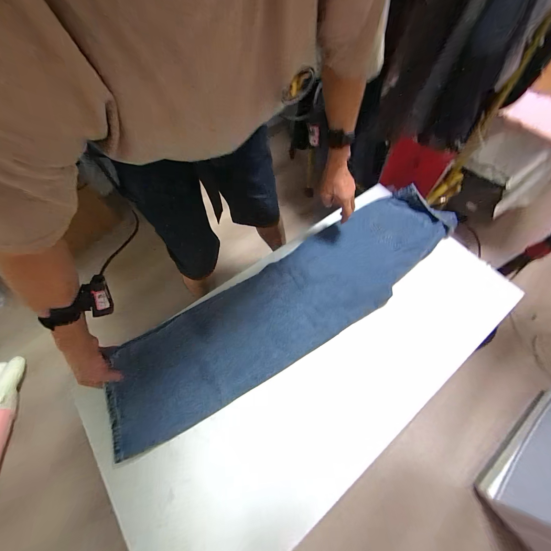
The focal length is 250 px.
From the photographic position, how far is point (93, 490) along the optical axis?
798 mm

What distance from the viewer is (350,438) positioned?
1.780 feet

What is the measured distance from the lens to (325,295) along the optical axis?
590 mm

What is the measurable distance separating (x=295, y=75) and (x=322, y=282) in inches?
16.53

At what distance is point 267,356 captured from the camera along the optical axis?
1.804 feet

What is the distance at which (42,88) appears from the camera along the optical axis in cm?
16.2

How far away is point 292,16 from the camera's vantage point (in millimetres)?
205

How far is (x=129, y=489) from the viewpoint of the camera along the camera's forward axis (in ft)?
1.531

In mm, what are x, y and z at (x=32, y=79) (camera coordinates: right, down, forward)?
(-151, -122, 156)

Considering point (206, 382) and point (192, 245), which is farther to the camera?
point (192, 245)

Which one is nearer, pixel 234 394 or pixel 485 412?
pixel 234 394

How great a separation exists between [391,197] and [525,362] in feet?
2.706

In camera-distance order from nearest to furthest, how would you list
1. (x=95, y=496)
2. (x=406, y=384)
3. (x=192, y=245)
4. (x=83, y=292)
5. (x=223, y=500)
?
(x=83, y=292), (x=223, y=500), (x=406, y=384), (x=192, y=245), (x=95, y=496)

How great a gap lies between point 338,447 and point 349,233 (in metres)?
0.523

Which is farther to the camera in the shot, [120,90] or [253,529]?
[253,529]

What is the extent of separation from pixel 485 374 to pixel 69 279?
126.4 centimetres

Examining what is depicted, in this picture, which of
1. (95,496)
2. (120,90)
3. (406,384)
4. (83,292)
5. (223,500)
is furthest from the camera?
(95,496)

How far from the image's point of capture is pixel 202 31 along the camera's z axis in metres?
0.185

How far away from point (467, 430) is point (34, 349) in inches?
64.43

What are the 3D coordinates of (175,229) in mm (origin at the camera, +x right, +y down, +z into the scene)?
(-254, -118, 640)

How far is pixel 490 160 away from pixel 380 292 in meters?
0.738

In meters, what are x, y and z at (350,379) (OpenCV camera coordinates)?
(0.191, 0.262, 0.635)

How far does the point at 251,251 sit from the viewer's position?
108.7 cm
